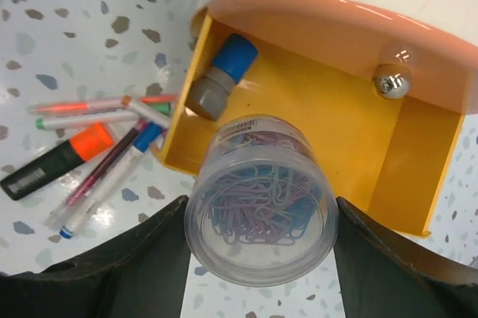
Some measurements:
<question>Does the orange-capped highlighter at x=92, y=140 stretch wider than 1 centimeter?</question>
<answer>Yep.</answer>
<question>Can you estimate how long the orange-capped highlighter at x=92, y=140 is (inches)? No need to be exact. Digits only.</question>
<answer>4</answer>
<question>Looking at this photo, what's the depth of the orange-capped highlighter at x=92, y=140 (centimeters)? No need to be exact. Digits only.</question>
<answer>33</answer>
